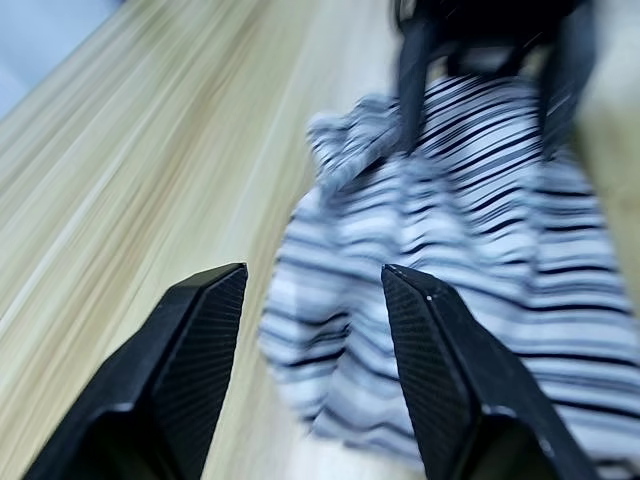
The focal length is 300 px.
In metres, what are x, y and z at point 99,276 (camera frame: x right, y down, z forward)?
(-0.185, 0.016, 0.252)

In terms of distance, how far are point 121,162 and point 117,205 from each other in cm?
7.9

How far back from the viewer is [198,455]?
0.065 m

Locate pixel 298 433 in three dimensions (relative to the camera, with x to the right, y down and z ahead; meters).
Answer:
(-0.011, 0.081, 0.138)

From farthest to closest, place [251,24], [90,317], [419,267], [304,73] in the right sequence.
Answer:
[251,24], [304,73], [90,317], [419,267]

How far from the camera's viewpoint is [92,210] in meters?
0.313

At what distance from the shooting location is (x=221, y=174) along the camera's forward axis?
0.274 m

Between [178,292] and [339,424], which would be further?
[339,424]

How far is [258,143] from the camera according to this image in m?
0.281

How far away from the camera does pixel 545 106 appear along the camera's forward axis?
0.144 m

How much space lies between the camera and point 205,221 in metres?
0.245

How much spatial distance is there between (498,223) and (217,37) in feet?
1.735

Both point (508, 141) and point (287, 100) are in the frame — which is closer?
point (508, 141)

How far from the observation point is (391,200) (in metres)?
0.183

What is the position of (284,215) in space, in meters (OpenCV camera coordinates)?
(-0.028, -0.030, 0.217)

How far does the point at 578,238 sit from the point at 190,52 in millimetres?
567

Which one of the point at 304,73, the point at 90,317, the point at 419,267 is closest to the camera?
the point at 419,267

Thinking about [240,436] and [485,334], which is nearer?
[485,334]

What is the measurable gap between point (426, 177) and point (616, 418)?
14.0cm

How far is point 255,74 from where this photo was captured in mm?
366

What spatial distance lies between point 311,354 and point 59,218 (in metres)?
0.341

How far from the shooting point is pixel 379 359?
140 millimetres

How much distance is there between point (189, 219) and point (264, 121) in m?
0.124
